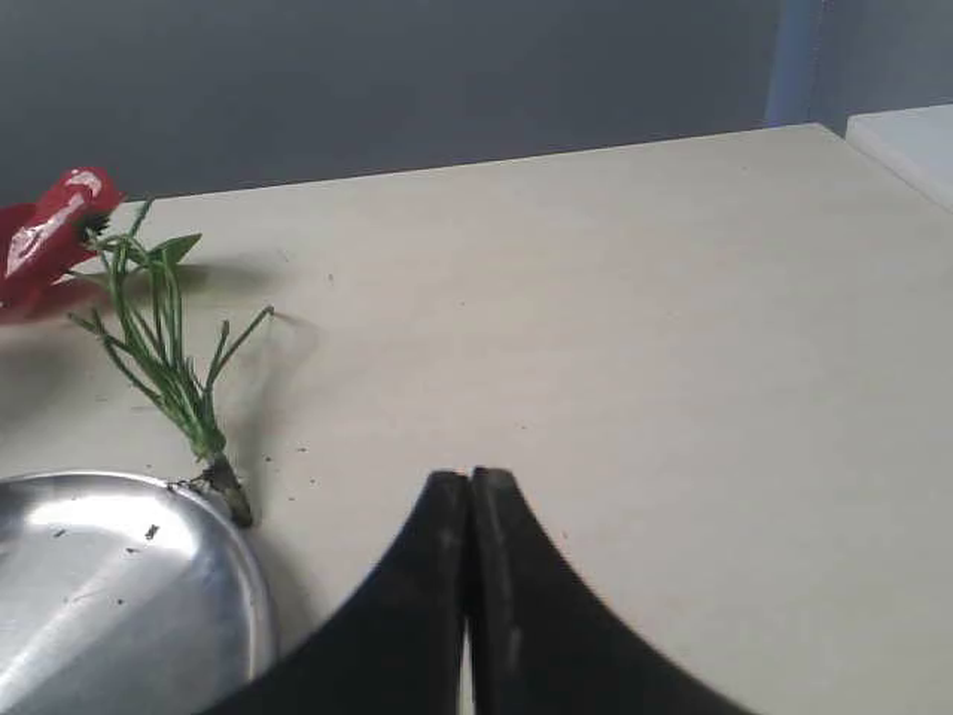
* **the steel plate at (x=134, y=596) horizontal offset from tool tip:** left: 14.4 cm
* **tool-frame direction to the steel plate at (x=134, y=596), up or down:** down
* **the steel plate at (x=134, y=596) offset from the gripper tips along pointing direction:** 16.0 cm
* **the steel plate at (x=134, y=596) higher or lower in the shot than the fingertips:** lower
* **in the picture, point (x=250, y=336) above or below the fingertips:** above
